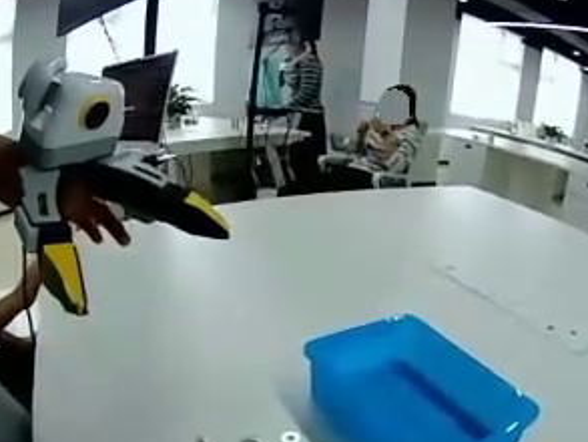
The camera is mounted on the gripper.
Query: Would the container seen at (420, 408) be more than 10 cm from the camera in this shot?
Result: Yes.
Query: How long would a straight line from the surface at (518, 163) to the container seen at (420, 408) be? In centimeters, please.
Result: 325.9 cm.
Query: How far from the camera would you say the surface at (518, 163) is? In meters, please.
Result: 3.059 m.
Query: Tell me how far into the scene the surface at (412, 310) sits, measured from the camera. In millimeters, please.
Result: 506 mm.
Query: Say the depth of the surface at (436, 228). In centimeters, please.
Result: 83.9 cm.
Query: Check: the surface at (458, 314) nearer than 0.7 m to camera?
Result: Yes.
